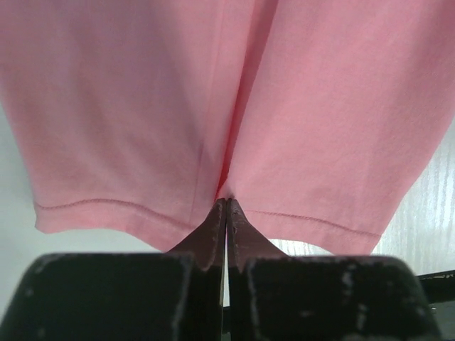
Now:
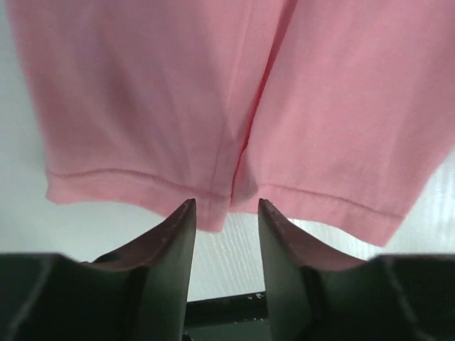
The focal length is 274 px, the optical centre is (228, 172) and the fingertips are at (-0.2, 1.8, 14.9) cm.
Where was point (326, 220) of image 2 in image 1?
[307, 239]
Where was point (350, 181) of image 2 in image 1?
[328, 204]
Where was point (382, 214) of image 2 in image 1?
[360, 234]
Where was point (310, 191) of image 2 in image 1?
[290, 214]
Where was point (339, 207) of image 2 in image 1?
[319, 227]
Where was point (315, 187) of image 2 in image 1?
[294, 211]
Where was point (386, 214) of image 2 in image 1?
[363, 233]
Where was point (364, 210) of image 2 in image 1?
[342, 230]
